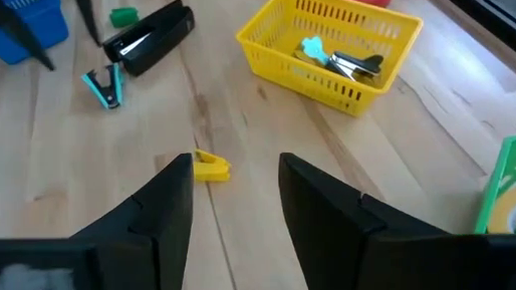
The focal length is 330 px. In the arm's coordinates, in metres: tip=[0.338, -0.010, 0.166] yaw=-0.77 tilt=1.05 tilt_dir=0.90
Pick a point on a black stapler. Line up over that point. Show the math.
Black stapler: pixel (152, 35)
Where the gripper would land: (267, 288)
Error right in the picture ≈ -0.110 m
Error up in the picture ≈ 0.273 m
Picture right, in the arm's axes = (cos(yaw), sin(yaw)) = (cos(-0.77), sin(-0.77)) = (0.718, -0.696)
Picture up, in the arm's axes = (-sin(yaw), cos(yaw)) = (0.696, 0.718)
Move = error right · picture right + error up · picture up = -0.110 · (0.718, -0.696) + 0.273 · (0.696, 0.718) = (0.111, 0.273) m
New position = tip + move = (0.338, -0.010) + (0.111, 0.273) = (0.449, 0.263) m
Distance to move = √(0.111² + 0.273²) = 0.295 m
Lined up already (within 0.02 m)? 0.295 ≥ 0.02, so no
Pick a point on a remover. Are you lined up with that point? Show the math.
Remover: pixel (104, 87)
Where the gripper would land: (267, 288)
Error right in the picture ≈ -0.162 m
Error up in the picture ≈ 0.205 m
Picture right, in the arm's axes = (cos(yaw), sin(yaw)) = (cos(-0.77), sin(-0.77)) = (0.718, -0.696)
Picture up, in the arm's axes = (-sin(yaw), cos(yaw)) = (0.696, 0.718)
Move = error right · picture right + error up · picture up = -0.162 · (0.718, -0.696) + 0.205 · (0.696, 0.718) = (0.026, 0.260) m
New position = tip + move = (0.338, -0.010) + (0.026, 0.260) = (0.364, 0.250) m
Distance to move = √(0.026² + 0.260²) = 0.261 m
Lined up (within 0.02 m)? 0.261 ≥ 0.02, so no
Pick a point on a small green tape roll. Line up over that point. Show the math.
Small green tape roll: pixel (123, 14)
Where the gripper would land: (267, 288)
Error right in the picture ≈ -0.162 m
Error up in the picture ≈ 0.341 m
Picture right, in the arm's axes = (cos(yaw), sin(yaw)) = (cos(-0.77), sin(-0.77)) = (0.718, -0.696)
Picture up, in the arm's axes = (-sin(yaw), cos(yaw)) = (0.696, 0.718)
Move = error right · picture right + error up · picture up = -0.162 · (0.718, -0.696) + 0.341 · (0.696, 0.718) = (0.121, 0.358) m
New position = tip + move = (0.338, -0.010) + (0.121, 0.358) = (0.459, 0.348) m
Distance to move = √(0.121² + 0.358²) = 0.378 m
Lined up already (within 0.02 m)? 0.378 ≥ 0.02, so no
